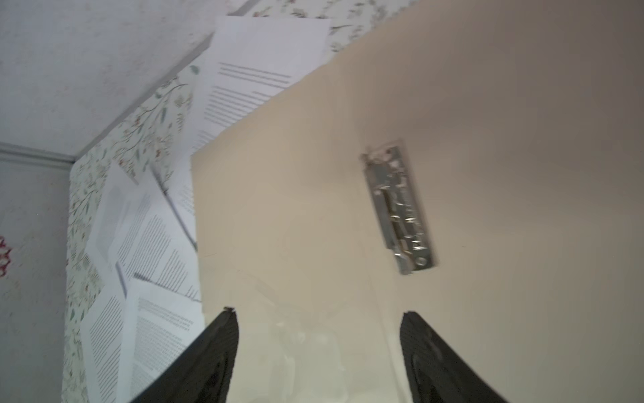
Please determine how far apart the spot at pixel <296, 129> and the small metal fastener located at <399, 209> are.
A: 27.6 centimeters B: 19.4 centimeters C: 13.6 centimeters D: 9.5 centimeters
C
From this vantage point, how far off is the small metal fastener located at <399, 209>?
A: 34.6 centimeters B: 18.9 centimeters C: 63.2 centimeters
B
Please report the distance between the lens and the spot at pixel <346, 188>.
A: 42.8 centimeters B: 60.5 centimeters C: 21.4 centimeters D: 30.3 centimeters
C
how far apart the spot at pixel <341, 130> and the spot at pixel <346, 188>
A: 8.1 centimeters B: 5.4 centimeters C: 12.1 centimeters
B
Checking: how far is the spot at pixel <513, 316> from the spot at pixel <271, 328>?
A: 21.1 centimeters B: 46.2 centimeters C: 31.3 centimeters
A
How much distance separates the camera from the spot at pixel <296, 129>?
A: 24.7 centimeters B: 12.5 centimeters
A
